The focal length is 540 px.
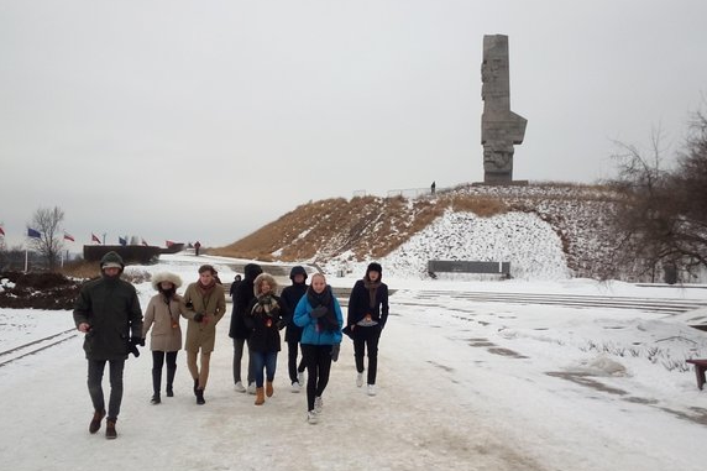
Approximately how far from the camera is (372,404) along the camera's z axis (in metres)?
7.22

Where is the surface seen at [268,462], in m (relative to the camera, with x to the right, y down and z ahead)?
(-0.79, 2.11, 5.04)

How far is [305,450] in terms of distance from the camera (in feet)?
17.7

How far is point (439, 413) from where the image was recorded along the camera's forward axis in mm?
6806

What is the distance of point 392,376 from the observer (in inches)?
357

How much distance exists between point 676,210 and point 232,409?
36.8 ft

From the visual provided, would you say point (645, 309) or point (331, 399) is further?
point (645, 309)

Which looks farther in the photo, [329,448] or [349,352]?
[349,352]

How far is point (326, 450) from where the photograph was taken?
5402mm

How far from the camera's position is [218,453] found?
5.30m

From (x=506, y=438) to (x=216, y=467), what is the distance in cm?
305

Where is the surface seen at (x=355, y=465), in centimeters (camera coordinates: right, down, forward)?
(2, 213, 499)

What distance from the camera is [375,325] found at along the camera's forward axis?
25.3ft

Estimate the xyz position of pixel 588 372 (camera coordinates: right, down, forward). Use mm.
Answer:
(4220, 2459, 9577)

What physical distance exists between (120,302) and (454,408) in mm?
4283

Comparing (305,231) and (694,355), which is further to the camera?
(305,231)

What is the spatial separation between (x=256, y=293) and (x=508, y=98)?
38717mm

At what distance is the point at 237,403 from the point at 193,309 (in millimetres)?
1385

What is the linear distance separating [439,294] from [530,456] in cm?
2143

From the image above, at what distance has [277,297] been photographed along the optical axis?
7.56 m

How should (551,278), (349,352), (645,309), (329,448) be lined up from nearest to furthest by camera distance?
(329,448) → (349,352) → (645,309) → (551,278)

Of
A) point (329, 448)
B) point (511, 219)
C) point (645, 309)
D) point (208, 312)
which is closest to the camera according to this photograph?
point (329, 448)

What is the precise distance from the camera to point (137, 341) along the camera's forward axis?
6.03 metres
